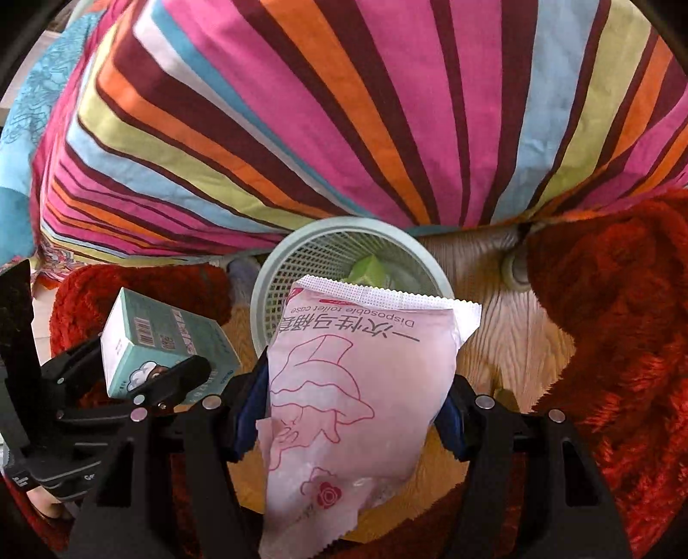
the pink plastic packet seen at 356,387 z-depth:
2.9 inches
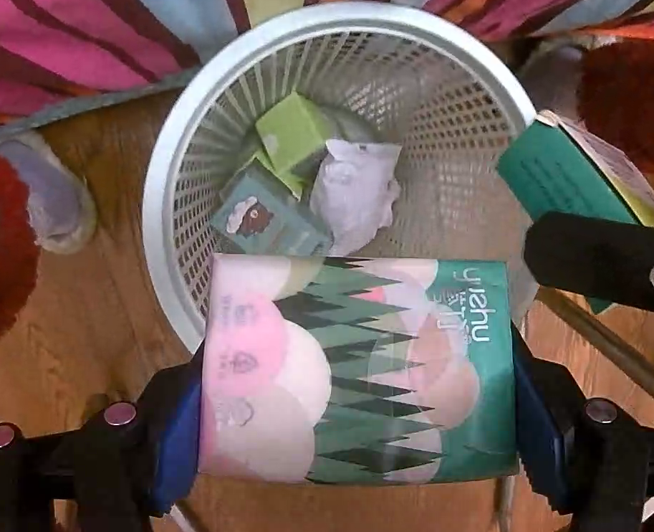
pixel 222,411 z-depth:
3.4 inches
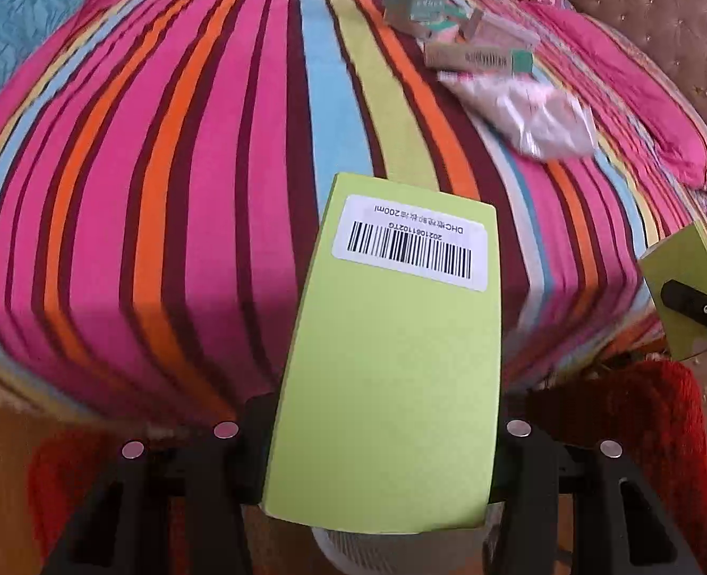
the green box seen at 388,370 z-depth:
2.6 inches
